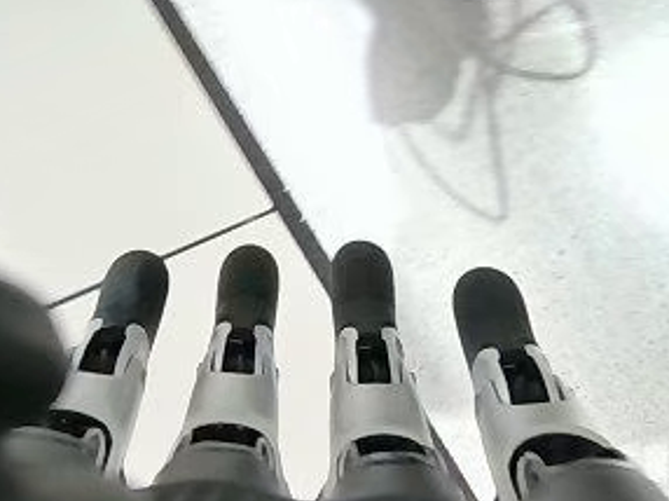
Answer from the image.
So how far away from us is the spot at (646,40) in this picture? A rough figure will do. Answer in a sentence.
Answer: Relative to the camera, the spot at (646,40) sits at a depth of 49 centimetres.
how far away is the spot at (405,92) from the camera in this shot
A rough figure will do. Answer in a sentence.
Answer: The spot at (405,92) lies at roughly 55 centimetres from the camera.
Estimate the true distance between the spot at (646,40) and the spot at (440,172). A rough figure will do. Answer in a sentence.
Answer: The 3D distance between the spot at (646,40) and the spot at (440,172) comes to 16 centimetres.
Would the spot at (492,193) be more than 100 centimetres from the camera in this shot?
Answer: nope
